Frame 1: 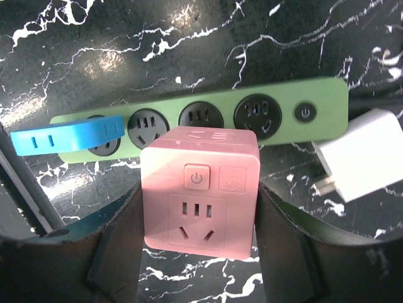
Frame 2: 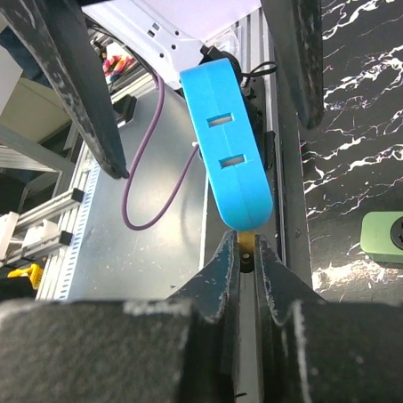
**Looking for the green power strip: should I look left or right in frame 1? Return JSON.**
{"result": "right"}

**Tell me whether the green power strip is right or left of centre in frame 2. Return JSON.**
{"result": "right"}

